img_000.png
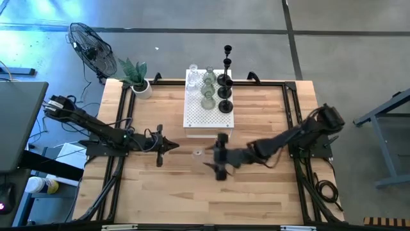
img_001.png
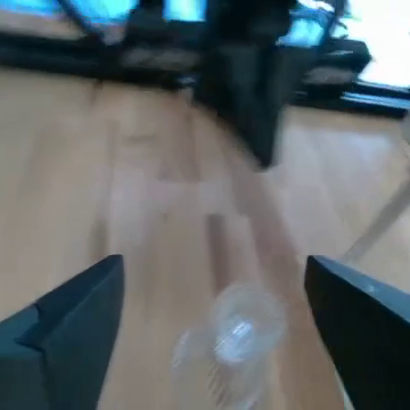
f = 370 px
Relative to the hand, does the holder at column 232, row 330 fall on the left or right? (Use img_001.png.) right
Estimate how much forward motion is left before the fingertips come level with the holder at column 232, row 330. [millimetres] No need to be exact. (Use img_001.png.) approx. 131 mm
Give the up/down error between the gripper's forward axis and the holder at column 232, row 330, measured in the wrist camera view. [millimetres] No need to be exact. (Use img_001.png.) 130 mm down
